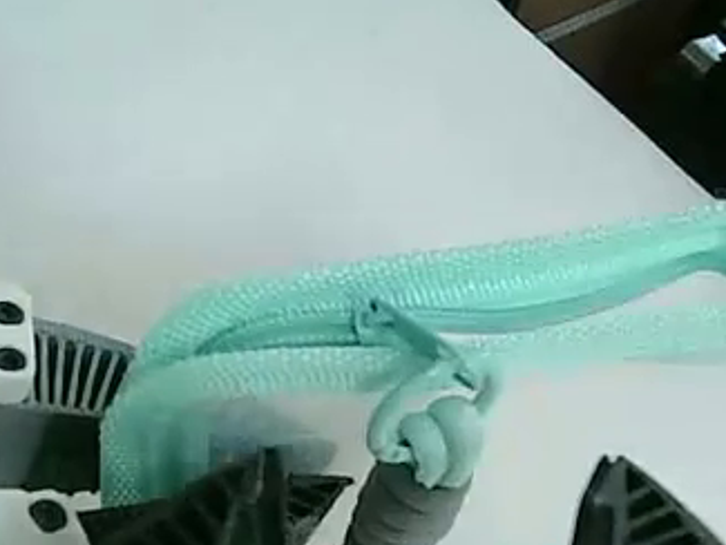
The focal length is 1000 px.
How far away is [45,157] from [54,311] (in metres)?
0.080

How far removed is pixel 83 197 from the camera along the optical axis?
0.424 m

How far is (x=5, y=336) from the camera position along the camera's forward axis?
0.613ft

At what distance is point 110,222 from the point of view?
42.0cm

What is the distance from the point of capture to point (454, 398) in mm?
154

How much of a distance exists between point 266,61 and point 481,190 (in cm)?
12.4

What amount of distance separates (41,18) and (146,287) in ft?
0.527

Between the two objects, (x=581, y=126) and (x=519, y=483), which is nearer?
(x=519, y=483)

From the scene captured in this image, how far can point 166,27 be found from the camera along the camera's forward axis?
0.500 m

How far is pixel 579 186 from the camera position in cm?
50.4

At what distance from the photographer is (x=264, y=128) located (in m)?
0.475

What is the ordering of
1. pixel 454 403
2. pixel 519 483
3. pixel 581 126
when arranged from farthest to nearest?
pixel 581 126 > pixel 519 483 > pixel 454 403

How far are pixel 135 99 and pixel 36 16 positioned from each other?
0.066 m

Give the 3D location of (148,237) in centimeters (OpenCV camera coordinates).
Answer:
(-9.0, -1.4, 42.0)

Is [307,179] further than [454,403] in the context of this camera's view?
Yes

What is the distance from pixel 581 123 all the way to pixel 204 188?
0.209 metres

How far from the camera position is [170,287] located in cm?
40.8

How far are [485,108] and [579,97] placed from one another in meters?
0.058

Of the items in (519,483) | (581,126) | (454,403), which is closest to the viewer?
(454,403)

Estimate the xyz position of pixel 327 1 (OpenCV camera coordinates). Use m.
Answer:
(-0.019, -0.144, 0.542)

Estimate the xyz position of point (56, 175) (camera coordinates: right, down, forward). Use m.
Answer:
(-0.129, -0.041, 0.427)

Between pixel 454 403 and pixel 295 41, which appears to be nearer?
pixel 454 403

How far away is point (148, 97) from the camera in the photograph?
0.469m
